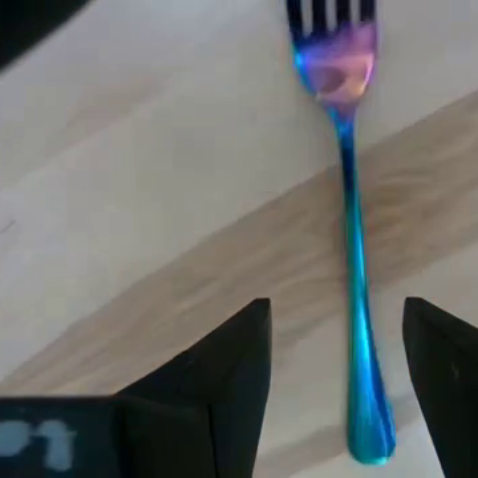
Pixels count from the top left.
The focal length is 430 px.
The blue-green handle at (x=369, y=410) right of the gripper? Answer in JSON. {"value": true}
What forward distance along the approach axis separates the fingertips from the blue-green handle at (x=369, y=410)? Use mm. Answer in JSON. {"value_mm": 41}
Measured only along the gripper's pointing direction, how far away from the fingertips is the fork at (x=333, y=44)? Use mm. Answer in JSON. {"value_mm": 40}
by how far is the blue-green handle at (x=369, y=410) above or below the gripper axis in the wrist cam image
Use mm. Answer in JSON. Use signs: + is down. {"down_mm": 66}
